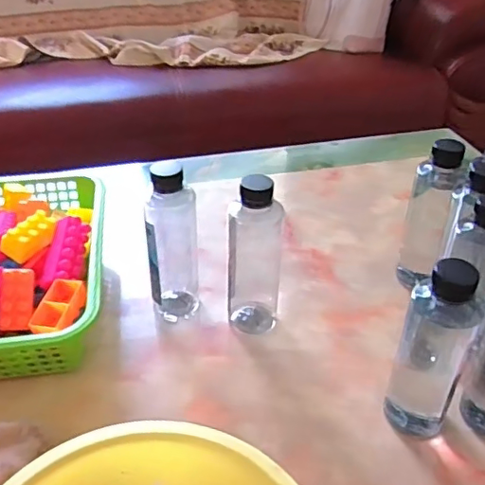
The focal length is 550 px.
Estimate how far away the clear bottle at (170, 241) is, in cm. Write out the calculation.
Opposite edges: (167, 161), (176, 322)
Real size ≈ 16.8 cm
Apparent size = sqrt((176 - 167)^2 + (322 - 161)^2) = 161 px
Distance = focal length * real size / apparent size = 550 * 16.8 / 161 = 57.4 cm
